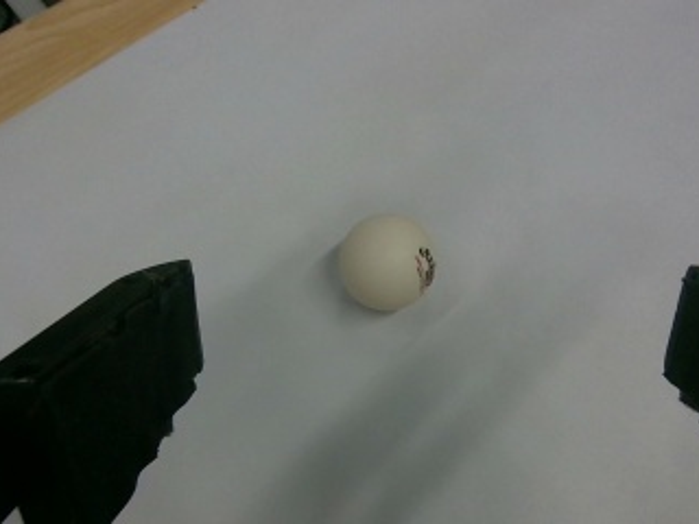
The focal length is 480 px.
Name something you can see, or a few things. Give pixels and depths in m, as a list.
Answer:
- ball [389,263]: 0.180 m

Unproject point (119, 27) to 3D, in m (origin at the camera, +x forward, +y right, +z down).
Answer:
(0.321, -0.149, -0.153)

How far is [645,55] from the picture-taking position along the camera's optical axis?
254 millimetres

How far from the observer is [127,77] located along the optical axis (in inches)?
11.00

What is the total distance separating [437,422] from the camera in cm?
18.9

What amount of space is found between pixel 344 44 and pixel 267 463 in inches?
8.85

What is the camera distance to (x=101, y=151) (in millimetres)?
260

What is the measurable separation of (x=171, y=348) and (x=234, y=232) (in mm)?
157

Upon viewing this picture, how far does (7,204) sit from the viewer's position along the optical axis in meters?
0.252

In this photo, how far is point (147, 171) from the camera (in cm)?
25.2

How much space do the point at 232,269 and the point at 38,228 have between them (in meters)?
0.102

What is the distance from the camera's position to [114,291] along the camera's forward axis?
8.0 centimetres

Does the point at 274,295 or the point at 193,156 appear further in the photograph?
the point at 193,156

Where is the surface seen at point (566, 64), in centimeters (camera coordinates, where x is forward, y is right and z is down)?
(25.6, 12.2, -11.1)

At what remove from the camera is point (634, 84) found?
0.810ft

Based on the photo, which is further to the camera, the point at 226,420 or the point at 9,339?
the point at 9,339

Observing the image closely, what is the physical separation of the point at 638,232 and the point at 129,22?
0.332 meters

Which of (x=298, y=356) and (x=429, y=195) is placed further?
(x=429, y=195)
